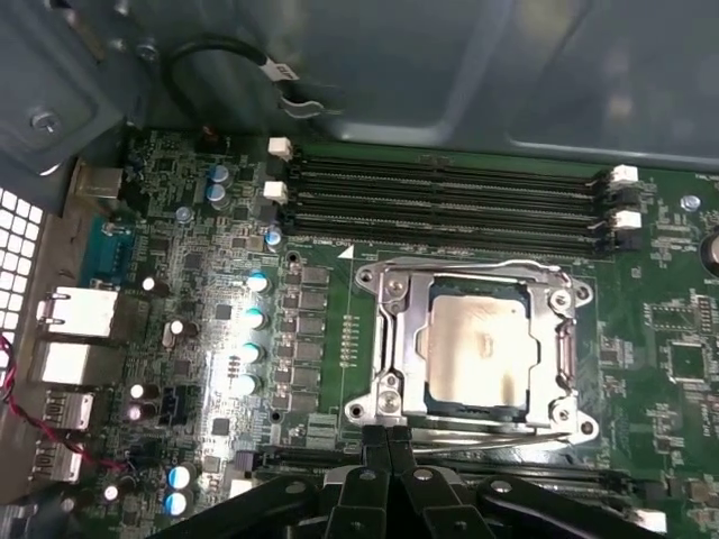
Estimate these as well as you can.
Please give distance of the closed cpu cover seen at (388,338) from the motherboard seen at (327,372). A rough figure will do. 3cm
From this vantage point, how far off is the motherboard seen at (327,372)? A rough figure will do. 18cm
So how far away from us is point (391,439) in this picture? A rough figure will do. 14cm
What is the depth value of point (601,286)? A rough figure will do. 19cm
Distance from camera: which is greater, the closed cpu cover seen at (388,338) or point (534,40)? The closed cpu cover seen at (388,338)
